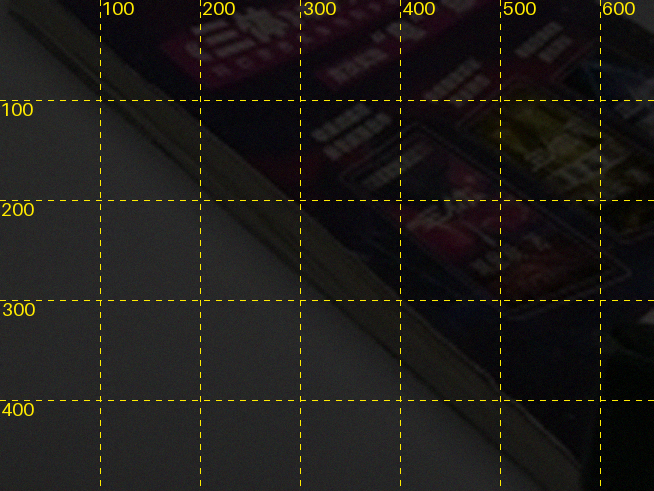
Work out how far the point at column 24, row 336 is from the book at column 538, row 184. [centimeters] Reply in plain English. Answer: Straight-line distance, the point at column 24, row 336 to the book at column 538, row 184: 14.1 centimetres.
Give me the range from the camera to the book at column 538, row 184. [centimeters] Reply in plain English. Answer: The distance from the camera to the book at column 538, row 184 is 23.4 centimetres.
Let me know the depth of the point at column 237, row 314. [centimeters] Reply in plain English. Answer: The point at column 237, row 314 sits 18.5 centimetres from the camera.
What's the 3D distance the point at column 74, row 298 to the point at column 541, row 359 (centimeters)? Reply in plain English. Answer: distance from the point at column 74, row 298 to the point at column 541, row 359 is roughly 10.3 centimetres
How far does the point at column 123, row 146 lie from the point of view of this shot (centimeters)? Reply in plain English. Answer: The estimated depth of the point at column 123, row 146 from the camera is 22.0 centimetres.
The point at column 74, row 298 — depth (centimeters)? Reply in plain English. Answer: From the look of it, the point at column 74, row 298 is 17.8 centimetres from the camera.
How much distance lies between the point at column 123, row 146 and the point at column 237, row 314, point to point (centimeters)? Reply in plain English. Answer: The point at column 123, row 146 and the point at column 237, row 314 are 6.5 centimetres apart.
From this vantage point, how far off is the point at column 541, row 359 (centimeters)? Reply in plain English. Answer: The point at column 541, row 359 appears at a camera distance of 18.5 centimetres.
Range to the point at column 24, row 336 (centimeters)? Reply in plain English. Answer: The camera is separated from the point at column 24, row 336 by 16.7 centimetres.
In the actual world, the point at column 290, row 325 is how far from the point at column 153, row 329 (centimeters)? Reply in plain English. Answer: The estimated distance from the point at column 153, row 329 to the point at column 290, row 325 is 3.1 centimetres.
